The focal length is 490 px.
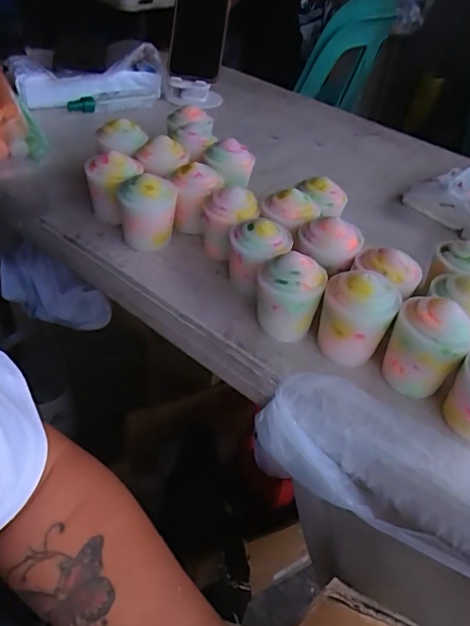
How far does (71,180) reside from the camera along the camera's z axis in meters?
0.59

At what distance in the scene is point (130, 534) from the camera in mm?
324

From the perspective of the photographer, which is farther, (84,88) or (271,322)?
(84,88)

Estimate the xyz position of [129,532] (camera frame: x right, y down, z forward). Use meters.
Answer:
(-0.069, 0.145, 0.325)

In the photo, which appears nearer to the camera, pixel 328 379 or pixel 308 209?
pixel 328 379

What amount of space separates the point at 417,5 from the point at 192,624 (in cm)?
214.4

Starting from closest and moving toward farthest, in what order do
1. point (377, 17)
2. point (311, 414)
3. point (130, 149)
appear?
point (311, 414)
point (130, 149)
point (377, 17)

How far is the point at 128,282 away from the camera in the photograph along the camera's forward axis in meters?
0.48

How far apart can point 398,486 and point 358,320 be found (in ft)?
0.41

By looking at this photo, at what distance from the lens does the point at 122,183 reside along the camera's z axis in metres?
0.47

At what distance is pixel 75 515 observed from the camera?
0.31 metres

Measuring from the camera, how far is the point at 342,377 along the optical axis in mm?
403

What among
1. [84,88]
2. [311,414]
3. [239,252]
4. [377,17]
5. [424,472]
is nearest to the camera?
[424,472]

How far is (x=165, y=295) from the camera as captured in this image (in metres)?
0.46

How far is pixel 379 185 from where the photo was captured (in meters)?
0.69

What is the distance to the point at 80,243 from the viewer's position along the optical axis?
0.51m

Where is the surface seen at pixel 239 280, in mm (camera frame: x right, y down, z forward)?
(4, -31, 463)

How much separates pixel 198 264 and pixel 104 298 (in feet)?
1.59

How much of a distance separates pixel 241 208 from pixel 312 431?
0.21 metres

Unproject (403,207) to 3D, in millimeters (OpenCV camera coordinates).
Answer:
(221, -138, 645)

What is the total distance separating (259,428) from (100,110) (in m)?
0.58

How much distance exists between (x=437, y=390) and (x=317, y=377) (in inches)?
3.73
